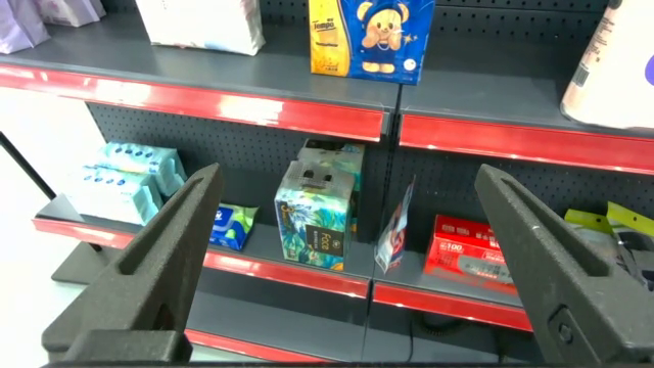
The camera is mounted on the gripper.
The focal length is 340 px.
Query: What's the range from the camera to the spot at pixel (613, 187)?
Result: Depth: 74.3 centimeters.
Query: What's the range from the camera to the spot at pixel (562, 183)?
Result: Depth: 76.1 centimeters.
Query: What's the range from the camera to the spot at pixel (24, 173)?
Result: Depth: 125.1 centimeters.
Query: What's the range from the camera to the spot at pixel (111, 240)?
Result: Depth: 81.5 centimeters.
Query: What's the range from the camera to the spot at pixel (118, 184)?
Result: Depth: 77.7 centimeters.
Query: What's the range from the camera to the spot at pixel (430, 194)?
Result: Depth: 84.6 centimeters.
